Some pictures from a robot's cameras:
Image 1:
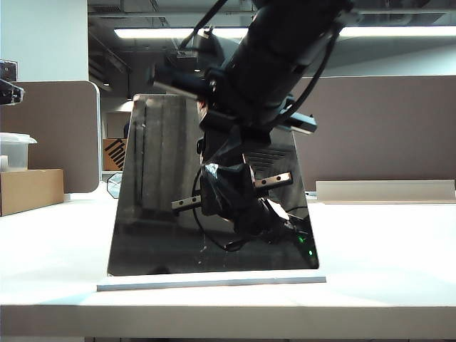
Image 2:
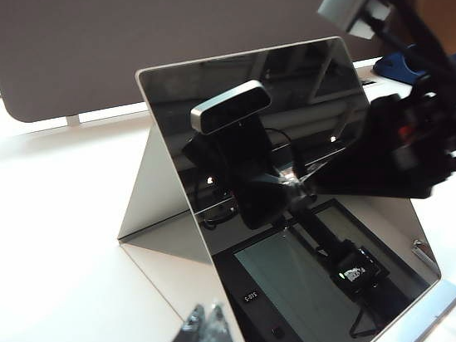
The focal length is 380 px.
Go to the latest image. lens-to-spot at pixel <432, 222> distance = 40.3 centimetres
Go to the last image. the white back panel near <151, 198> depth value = 34.6 centimetres
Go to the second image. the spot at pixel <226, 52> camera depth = 80.8 centimetres
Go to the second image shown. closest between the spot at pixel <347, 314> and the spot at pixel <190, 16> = the spot at pixel <347, 314>
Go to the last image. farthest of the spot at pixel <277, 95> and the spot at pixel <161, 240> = the spot at pixel <161, 240>
